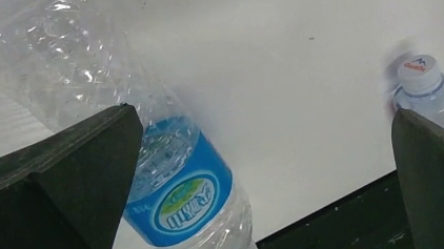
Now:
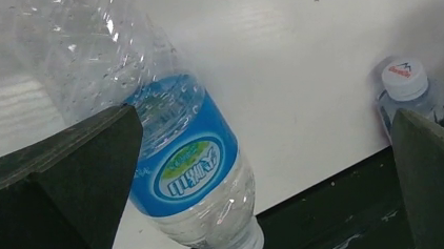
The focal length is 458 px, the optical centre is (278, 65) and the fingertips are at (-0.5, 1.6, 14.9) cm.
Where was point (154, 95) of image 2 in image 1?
[151, 139]
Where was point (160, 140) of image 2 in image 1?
[158, 179]
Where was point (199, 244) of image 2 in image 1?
out of view
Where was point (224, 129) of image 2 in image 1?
[219, 165]
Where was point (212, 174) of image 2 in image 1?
[207, 208]
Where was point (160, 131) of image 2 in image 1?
[158, 171]
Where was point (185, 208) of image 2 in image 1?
[184, 239]
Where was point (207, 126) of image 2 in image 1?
[202, 164]
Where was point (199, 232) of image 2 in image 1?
out of view
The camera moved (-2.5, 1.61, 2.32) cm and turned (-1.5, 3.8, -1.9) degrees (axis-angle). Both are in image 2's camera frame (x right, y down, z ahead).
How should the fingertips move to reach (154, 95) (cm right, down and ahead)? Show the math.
Same point in image 1: (151, 139)
Lens distortion: small
Corrected for the turn = (151, 139) rotated by (1.5, -3.8, 1.9) degrees = (116, 123)
Shift in x = 116 - 154 = -38 px
Pixels from centre = 116 - 278 = -162 px
Depth = (focal length × move right - pixels from centre × move ahead) / shift = (458 × (-2.5) - (-162) × 2.32) / (-38) = (-1145 - (-375.84)) / (-38) = -769.16 / (-38) = 20.2 cm
Right of the camera = (x - centre x) × depth / focal length = (154 - 278) × 20.2 / 458 = -5.5 cm
Down from the camera = (y - centre y) × depth / focal length = (95 - 65) × 20.2 / 458 = 1.3 cm
From the fingertips = (right, down, depth) - fingertips = (-5.5, 1.3, 20.2) - (-0.5, 1.6, 14.9) = (-5.0, -0.3, 5.3) cm
Between the fingers? no
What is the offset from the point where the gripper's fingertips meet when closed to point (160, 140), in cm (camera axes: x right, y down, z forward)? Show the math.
Same point in image 1: (158, 179)
Lens distortion: small
Corrected for the turn = (158, 179) rotated by (1.5, -3.8, 1.9) degrees = (122, 164)
Shift in x = 122 - 160 = -38 px
Pixels from centre = 122 - 278 = -156 px
Depth = (focal length × move right - pixels from centre × move ahead) / shift = (458 × (-2.5) - (-156) × 2.32) / (-38) = (-1145 - (-361.92)) / (-38) = -783.08 / (-38) = 20.6 cm
Right of the camera = (x - centre x) × depth / focal length = (160 - 278) × 20.6 / 458 = -5.3 cm
Down from the camera = (y - centre y) × depth / focal length = (140 - 65) × 20.6 / 458 = 3.4 cm
From the fingertips = (right, down, depth) - fingertips = (-5.3, 3.4, 20.6) - (-0.5, 1.6, 14.9) = (-4.8, 1.8, 5.7) cm
Between the fingers? no
